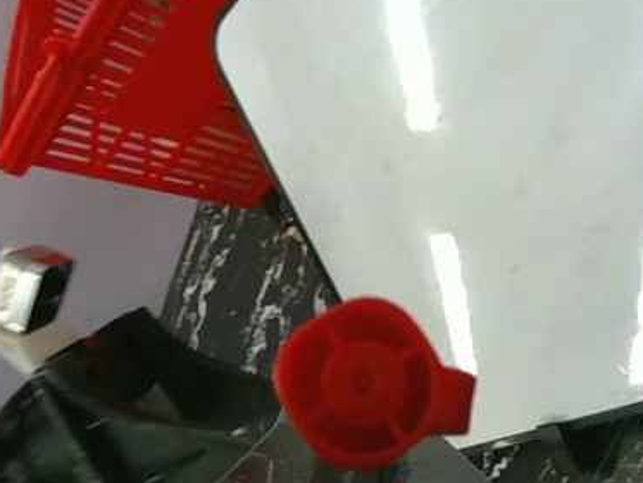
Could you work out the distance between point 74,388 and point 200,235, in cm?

~48.0 cm.

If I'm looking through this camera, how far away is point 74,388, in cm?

~33.3 cm.

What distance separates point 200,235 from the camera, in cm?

~80.6 cm.

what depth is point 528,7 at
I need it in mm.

~290 mm.

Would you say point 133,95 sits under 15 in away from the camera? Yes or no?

No.

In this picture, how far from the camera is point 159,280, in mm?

~867 mm.

